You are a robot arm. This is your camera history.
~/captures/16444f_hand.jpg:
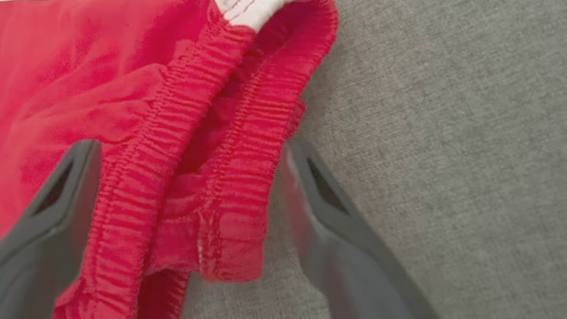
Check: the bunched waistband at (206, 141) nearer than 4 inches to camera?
Nope.

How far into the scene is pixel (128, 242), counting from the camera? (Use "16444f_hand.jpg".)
4.8 inches.

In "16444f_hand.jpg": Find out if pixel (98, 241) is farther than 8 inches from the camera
Nope.

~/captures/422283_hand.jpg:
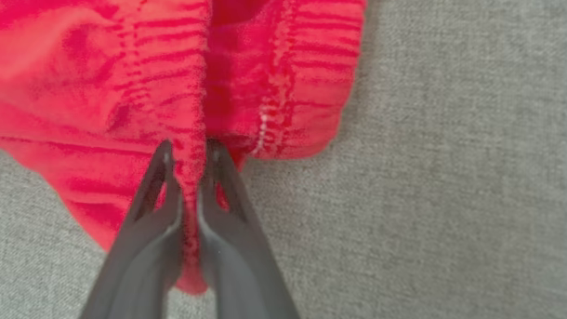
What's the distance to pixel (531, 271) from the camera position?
4.3 inches.

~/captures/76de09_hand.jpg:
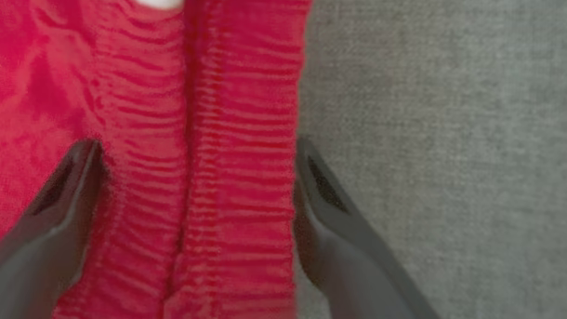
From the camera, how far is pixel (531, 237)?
3.8 inches.

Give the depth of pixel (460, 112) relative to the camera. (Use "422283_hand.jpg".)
4.6 inches.

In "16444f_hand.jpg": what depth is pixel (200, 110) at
5.0 inches.

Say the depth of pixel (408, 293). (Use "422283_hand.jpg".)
4.4 inches.

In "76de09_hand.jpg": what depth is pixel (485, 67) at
3.6 inches.

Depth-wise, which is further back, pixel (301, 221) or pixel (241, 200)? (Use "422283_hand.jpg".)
Pixel (301, 221).

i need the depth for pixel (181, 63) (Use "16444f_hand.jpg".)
5.2 inches.

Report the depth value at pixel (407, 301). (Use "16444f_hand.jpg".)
2.8 inches.

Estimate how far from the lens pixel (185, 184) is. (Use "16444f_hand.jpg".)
5.0 inches.

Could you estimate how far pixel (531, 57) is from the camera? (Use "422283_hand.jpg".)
4.5 inches.

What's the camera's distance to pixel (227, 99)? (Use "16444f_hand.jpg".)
5.3 inches.

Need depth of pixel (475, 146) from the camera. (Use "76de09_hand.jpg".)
3.7 inches.

